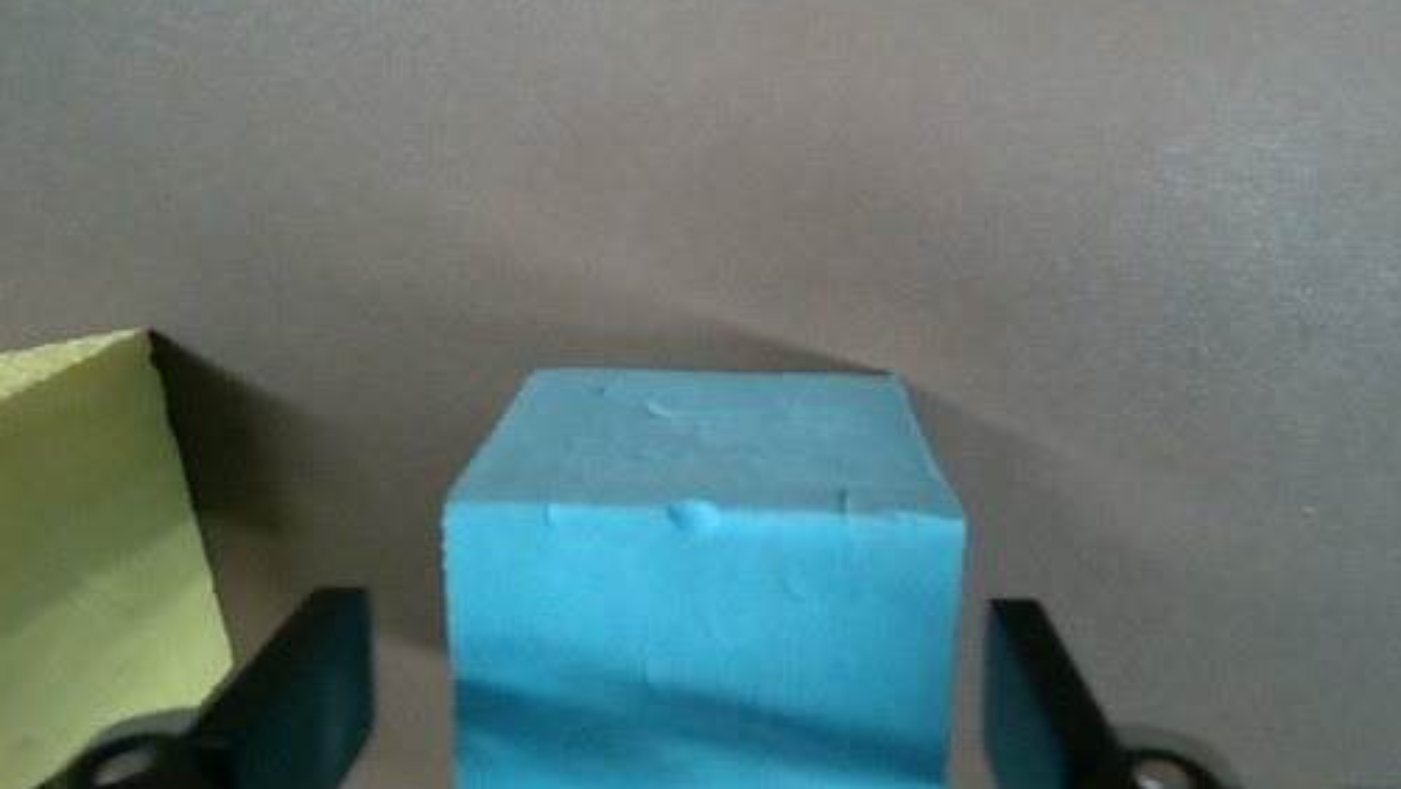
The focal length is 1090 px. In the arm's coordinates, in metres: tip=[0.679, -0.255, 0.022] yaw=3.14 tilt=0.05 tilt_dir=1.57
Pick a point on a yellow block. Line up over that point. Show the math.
Yellow block: at (26, 569)
Where the gripper would land: (679, 657)
Gap right in the image ≈ -0.088 m
Gap up in the image ≈ 0.022 m
Image right, in the arm's axes = (cos(yaw), sin(yaw)) = (cos(3.14), sin(3.14)) = (-1.000, 0.002)
Image up, in the arm's axes = (-sin(yaw), cos(yaw)) = (-0.002, -1.000)
Move = gap right × image right + gap up × image up = -0.088 × (-1.000, 0.002) + 0.022 × (-0.002, -1.000) = (0.088, -0.022) m
New position = tip + move = (0.679, -0.255) + (0.088, -0.022) = (0.767, -0.277) m
Distance to move = √(0.088² + (-0.022)²) = 0.091 m
Already lined up (within 0.02 m)? 0.091 ≥ 0.02, so no
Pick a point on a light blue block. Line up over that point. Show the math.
Light blue block: at (703, 569)
Where the gripper would land: (679, 657)
Gap right in the image ≈ 0.006 m
Gap up in the image ≈ 0.030 m
Image right, in the arm's axes = (cos(yaw), sin(yaw)) = (cos(3.14), sin(3.14)) = (-1.000, 0.002)
Image up, in the arm's axes = (-sin(yaw), cos(yaw)) = (-0.002, -1.000)
Move = gap right × image right + gap up × image up = 0.006 × (-1.000, 0.002) + 0.030 × (-0.002, -1.000) = (-0.006, -0.030) m
New position = tip + move = (0.679, -0.255) + (-0.006, -0.030) = (0.673, -0.285) m
Distance to move = √((-0.006)² + (-0.030)²) = 0.031 m
Already lined up (within 0.02 m)? 0.031 ≥ 0.02, so no
